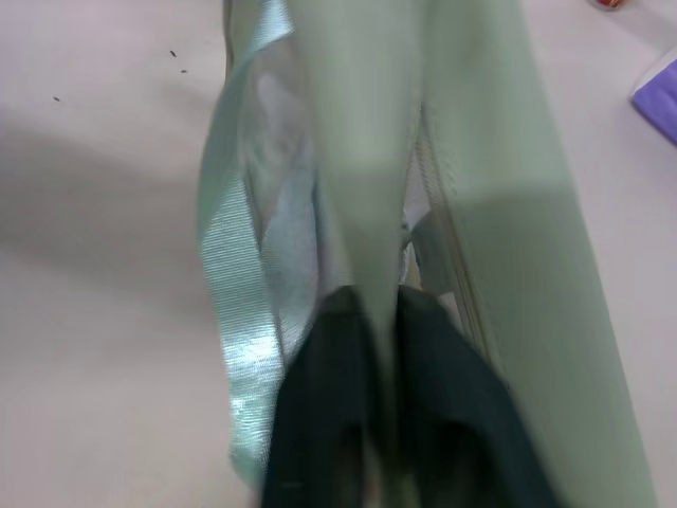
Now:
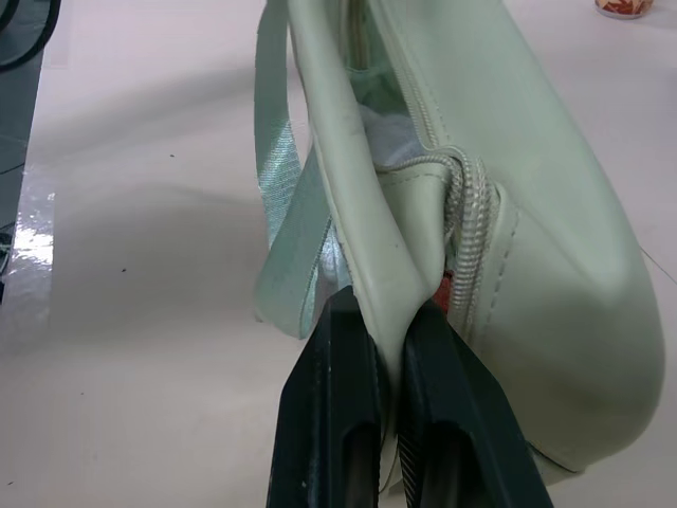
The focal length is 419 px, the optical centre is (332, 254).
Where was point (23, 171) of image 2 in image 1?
out of view
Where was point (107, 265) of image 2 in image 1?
out of view
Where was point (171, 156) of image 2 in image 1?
[73, 114]
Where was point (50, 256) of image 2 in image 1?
out of view
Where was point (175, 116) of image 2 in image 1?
[76, 48]
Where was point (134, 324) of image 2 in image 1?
[31, 353]
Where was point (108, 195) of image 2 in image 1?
out of view
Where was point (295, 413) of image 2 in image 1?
on the gripper
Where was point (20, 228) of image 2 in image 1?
out of view
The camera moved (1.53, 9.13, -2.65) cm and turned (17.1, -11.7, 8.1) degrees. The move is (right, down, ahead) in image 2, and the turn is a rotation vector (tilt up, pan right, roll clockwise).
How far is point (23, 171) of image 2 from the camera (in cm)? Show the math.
Same point in image 1: out of view, so can't triangulate
Depth by eye ≈ 31.6 cm
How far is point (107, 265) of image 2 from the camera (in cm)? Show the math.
Same point in image 1: out of view, so can't triangulate
Depth by eye ≈ 25.9 cm
